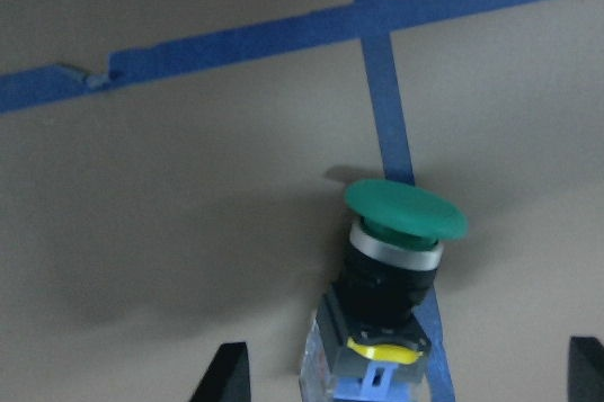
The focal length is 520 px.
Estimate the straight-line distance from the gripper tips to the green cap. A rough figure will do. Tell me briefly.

My estimate: 43 millimeters.

